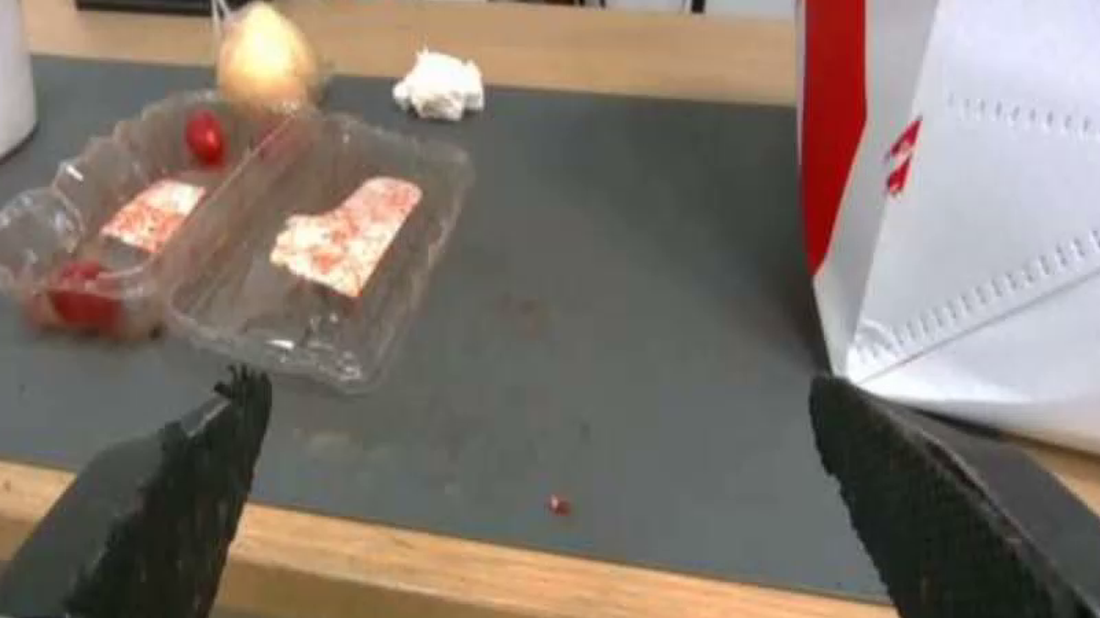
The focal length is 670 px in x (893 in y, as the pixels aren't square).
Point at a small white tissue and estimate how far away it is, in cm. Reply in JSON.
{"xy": [441, 88], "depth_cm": 51.0}
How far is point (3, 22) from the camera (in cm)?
43.7
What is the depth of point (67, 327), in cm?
32.9
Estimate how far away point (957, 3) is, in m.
0.208
